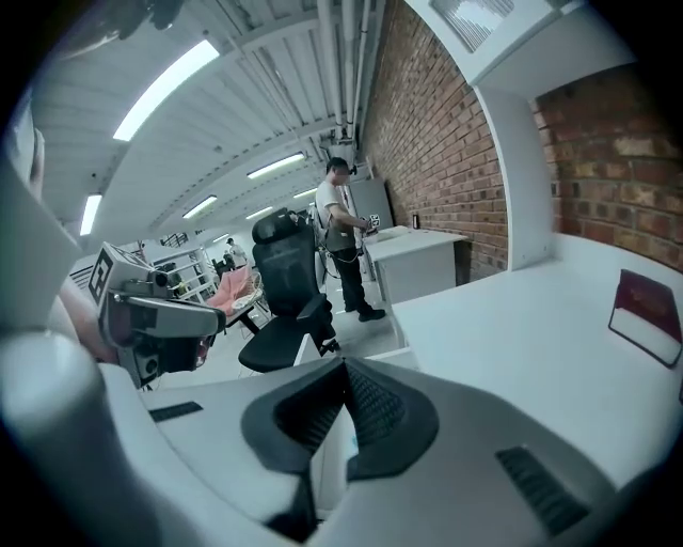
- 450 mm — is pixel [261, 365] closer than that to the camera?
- no
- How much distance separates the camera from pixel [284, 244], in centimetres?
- 100.3 cm
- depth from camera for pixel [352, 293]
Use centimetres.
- 151.4 cm
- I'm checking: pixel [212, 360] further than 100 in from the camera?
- no
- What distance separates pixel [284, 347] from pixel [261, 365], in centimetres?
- 14.6 cm
